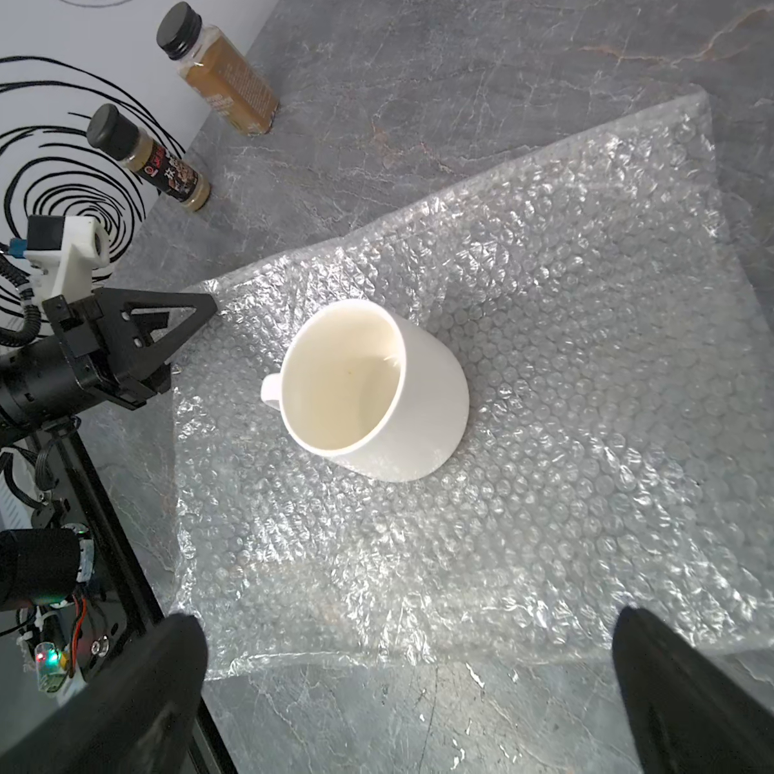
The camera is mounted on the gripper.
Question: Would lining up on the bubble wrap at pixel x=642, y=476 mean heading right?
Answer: Yes

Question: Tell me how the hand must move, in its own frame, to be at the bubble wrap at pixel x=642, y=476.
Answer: Right 12.4 cm / down 5.7 cm / forward 12.6 cm

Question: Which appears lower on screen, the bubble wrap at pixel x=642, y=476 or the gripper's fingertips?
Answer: The gripper's fingertips

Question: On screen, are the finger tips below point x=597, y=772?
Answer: No

